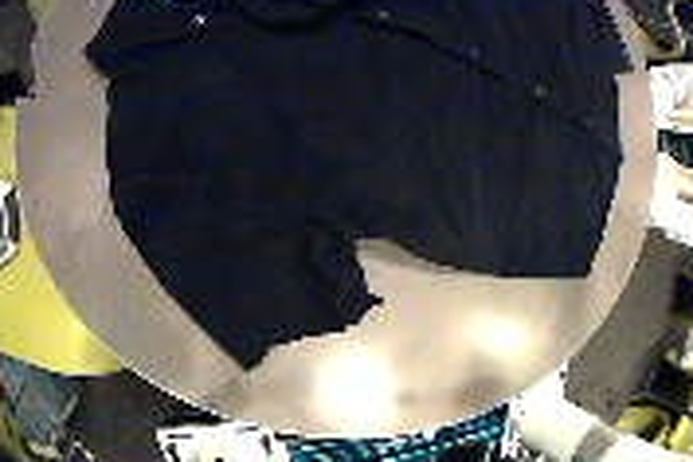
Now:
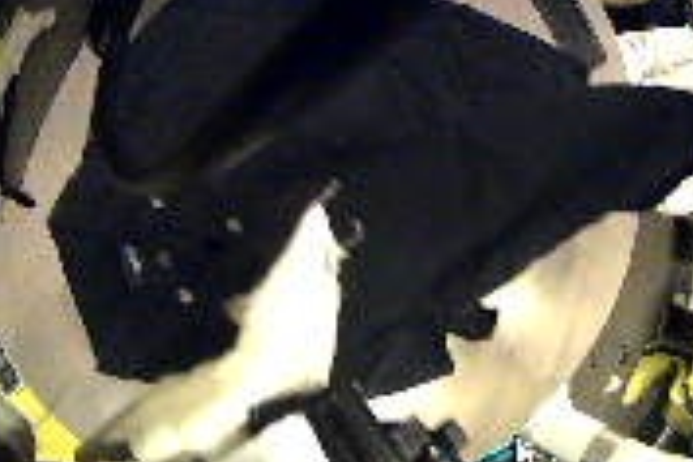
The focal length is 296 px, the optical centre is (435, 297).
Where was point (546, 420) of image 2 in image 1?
[536, 410]
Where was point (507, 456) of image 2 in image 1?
[489, 445]
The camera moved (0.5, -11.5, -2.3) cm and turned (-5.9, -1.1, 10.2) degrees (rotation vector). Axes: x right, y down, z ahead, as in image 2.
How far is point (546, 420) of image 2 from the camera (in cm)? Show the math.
In image 1: (536, 410)
Lens distortion: too large to triangulate
Depth ≈ 47.7 cm
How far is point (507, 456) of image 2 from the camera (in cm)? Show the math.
In image 1: (489, 445)
Lens distortion: too large to triangulate
Depth ≈ 49.6 cm
